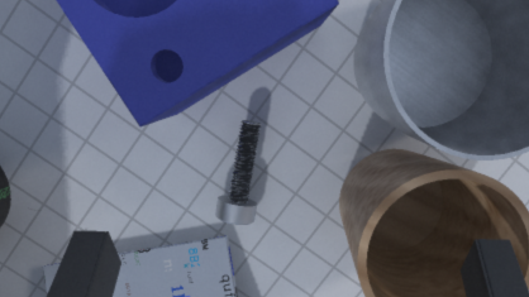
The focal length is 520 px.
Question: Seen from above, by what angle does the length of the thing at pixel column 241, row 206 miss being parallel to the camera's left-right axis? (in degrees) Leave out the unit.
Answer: 80

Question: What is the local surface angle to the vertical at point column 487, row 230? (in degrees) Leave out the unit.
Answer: 3

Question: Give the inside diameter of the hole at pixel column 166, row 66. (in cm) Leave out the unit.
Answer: 1

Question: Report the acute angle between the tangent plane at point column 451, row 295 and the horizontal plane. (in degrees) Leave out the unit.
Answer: 87

